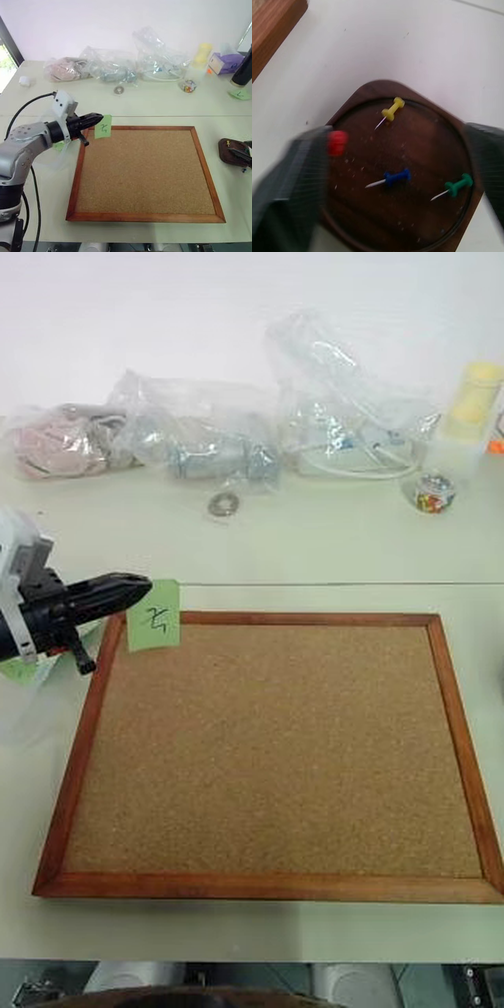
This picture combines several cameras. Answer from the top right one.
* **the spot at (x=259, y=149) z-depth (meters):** 0.131
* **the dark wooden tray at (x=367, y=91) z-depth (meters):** 0.147
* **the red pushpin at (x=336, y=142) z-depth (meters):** 0.128
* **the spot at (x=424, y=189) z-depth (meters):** 0.125
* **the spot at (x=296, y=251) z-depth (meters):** 0.066
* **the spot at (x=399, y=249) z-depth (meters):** 0.112
